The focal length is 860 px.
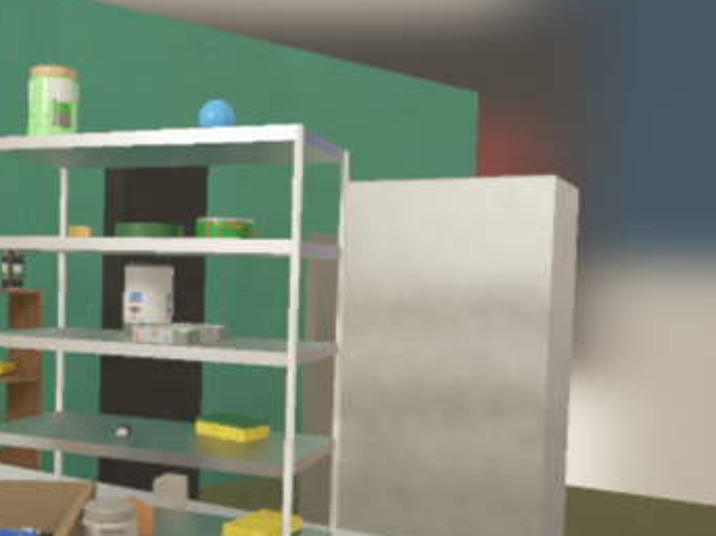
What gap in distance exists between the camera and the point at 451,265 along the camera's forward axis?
2.071 metres

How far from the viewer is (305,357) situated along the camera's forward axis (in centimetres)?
114.0

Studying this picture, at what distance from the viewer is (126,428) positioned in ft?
4.005

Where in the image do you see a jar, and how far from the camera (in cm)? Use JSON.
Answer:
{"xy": [53, 101], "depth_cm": 123.7}

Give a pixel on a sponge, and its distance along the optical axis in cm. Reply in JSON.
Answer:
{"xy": [232, 428], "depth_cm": 122.8}

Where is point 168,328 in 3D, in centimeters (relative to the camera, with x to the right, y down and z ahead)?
(-26.0, 8.3, 116.5)

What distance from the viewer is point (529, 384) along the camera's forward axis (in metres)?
1.995

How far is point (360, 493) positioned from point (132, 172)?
132.9 centimetres

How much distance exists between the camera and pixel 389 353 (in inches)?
83.66

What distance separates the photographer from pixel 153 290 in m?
1.285

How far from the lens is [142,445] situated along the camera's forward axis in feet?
3.807

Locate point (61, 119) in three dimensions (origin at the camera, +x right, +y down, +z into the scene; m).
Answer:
(-0.437, -0.221, 1.243)

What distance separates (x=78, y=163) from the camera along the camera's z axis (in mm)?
1353
